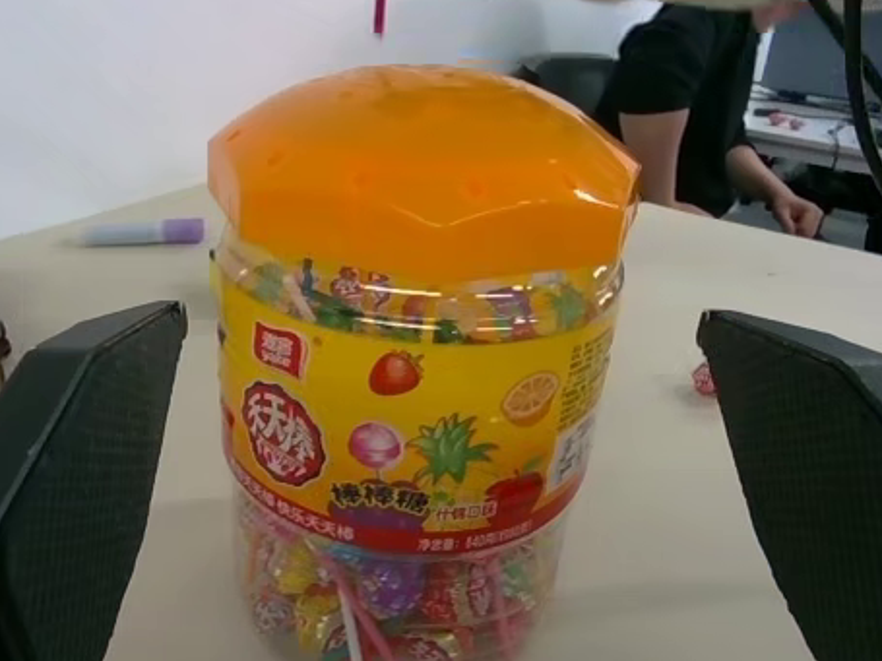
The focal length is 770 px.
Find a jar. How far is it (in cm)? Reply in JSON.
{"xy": [419, 272], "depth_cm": 17.5}
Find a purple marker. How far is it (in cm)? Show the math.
Pixel: (173, 231)
Edge pixels: (82, 234), (204, 232)
Size in the image = √((204 - 82)² + (234 - 232)²) = 122 px
Physical size ≈ 9.1 cm
Distance = focal length × physical size / size in the image = 770 × 9.1 / 122 = 57.4 cm
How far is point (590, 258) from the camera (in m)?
0.187
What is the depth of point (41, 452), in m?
0.063
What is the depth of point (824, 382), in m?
0.076
